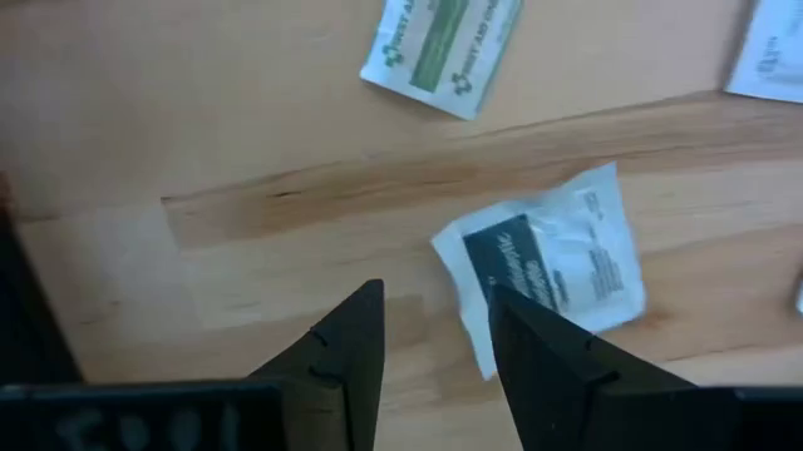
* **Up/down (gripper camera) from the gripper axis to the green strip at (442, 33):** up
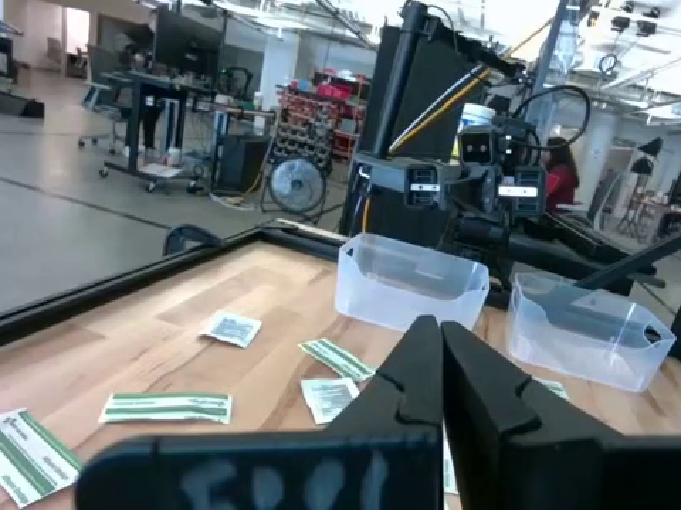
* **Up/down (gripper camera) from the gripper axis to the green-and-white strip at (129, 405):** down
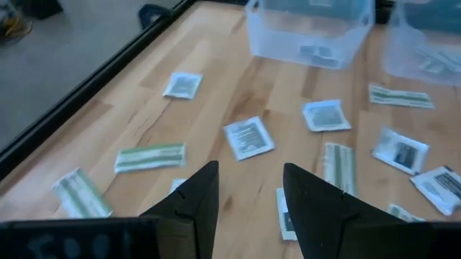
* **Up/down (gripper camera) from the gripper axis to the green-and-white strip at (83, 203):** down
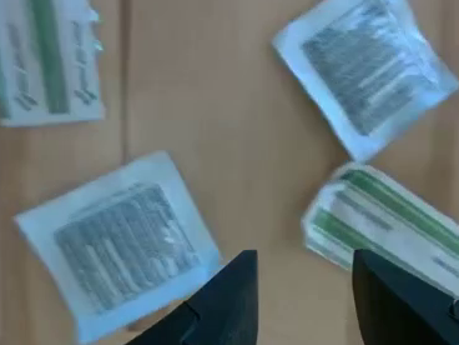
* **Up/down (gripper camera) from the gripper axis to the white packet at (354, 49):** up
